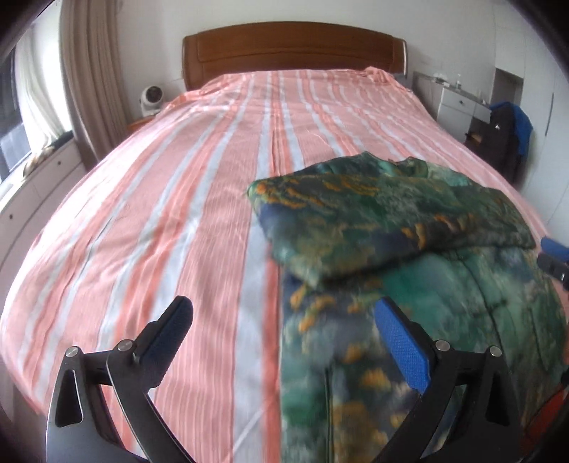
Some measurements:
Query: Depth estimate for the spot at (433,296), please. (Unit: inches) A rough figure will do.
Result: around 8 inches
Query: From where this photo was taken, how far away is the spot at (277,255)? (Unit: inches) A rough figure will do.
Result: around 9 inches
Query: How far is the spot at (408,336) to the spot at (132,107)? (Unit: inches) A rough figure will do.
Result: around 99 inches
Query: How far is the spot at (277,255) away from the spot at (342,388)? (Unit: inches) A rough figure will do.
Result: around 6 inches
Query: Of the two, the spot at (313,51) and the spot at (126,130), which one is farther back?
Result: the spot at (126,130)
